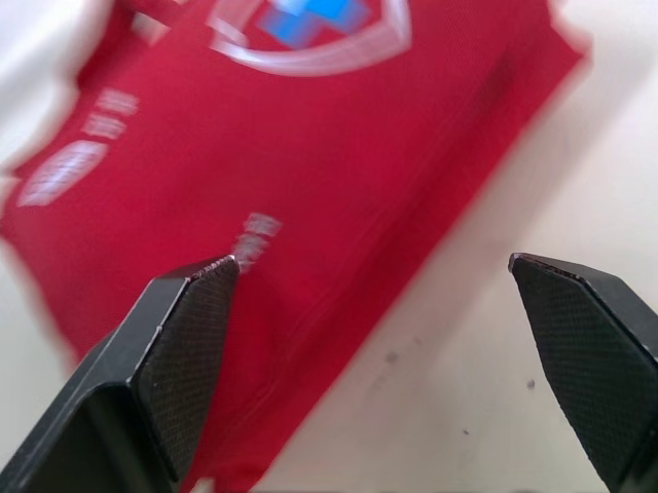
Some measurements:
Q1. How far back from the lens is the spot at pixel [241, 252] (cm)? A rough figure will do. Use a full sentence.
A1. Measured from the camera, the spot at pixel [241, 252] is 10 cm away.

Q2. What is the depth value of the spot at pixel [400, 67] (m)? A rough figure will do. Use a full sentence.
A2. Measured from the camera, the spot at pixel [400, 67] is 0.10 m away.

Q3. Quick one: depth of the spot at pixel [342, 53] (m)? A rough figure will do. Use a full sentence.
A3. The spot at pixel [342, 53] appears at a camera distance of 0.11 m.

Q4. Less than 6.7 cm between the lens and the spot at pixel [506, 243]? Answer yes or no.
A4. No.

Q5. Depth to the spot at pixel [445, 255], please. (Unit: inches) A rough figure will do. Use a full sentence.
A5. Looking through the camera, the spot at pixel [445, 255] is about 5 in away.

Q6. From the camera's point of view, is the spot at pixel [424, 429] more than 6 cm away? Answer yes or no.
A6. Yes.

